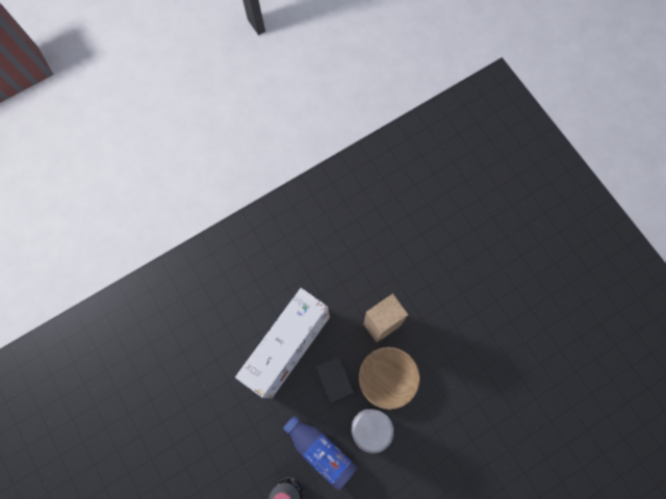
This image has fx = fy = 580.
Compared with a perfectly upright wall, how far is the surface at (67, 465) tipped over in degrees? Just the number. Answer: 90
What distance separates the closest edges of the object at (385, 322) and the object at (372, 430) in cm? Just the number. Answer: 12.1
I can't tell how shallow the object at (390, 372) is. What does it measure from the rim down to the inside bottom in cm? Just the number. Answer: 3.6
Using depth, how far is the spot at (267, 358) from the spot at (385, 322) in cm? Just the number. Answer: 20.1
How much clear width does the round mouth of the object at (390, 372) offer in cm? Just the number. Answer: 10.2
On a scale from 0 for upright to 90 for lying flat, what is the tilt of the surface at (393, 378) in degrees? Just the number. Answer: 88
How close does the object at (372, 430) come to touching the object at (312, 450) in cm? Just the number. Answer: 3.0
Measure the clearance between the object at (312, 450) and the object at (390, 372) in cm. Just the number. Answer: 9.8
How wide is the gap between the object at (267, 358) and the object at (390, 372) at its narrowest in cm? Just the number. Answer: 9.9
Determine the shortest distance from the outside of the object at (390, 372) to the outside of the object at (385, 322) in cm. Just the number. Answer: 1.5
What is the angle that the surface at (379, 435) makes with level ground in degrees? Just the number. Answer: 0
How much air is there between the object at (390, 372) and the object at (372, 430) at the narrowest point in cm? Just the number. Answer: 0.7
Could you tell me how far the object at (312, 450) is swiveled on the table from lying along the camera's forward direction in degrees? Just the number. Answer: 43
